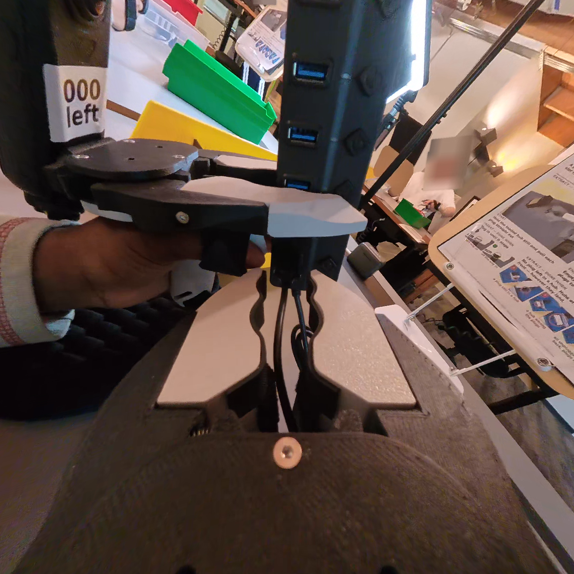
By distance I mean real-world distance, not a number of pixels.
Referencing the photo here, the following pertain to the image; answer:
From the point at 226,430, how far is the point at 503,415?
3.338m

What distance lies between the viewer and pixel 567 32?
3.038 m

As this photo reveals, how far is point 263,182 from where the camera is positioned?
147 mm

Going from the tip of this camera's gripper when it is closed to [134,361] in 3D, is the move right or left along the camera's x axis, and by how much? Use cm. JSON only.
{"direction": "left", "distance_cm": 11.3}

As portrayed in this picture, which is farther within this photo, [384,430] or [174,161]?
[174,161]

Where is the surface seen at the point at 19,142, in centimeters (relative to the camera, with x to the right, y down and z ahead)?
(-11.9, -6.4, 10.7)

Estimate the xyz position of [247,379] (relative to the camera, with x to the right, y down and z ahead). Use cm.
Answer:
(-1.1, 2.7, 6.9)

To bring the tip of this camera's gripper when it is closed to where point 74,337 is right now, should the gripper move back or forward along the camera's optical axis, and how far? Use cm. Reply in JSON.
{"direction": "forward", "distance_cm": 2.2}

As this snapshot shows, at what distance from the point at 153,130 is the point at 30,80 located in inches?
9.98

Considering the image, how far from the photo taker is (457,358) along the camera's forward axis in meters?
2.627

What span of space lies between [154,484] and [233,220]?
0.089 m

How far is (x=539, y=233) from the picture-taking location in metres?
0.392

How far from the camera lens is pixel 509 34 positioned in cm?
110.3

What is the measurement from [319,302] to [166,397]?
0.206 feet

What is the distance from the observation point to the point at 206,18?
12.060 feet

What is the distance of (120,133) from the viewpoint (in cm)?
38.7

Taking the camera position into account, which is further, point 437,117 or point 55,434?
point 437,117

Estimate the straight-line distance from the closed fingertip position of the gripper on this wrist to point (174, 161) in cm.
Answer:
8.2

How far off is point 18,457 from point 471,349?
1942mm

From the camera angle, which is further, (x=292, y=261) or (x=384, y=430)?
(x=292, y=261)

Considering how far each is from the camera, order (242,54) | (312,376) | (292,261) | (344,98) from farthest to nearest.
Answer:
(242,54) > (292,261) > (344,98) > (312,376)

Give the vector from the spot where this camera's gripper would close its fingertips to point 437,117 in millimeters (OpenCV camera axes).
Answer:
(811, -903, 1149)

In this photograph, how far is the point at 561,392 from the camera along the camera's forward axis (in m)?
0.353

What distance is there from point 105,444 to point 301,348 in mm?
239

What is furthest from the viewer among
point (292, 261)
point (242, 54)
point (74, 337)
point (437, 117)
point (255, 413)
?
point (437, 117)

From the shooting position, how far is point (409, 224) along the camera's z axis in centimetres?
186.7

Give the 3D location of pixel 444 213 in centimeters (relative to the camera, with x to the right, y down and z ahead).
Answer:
(167.6, -78.0, 256.0)
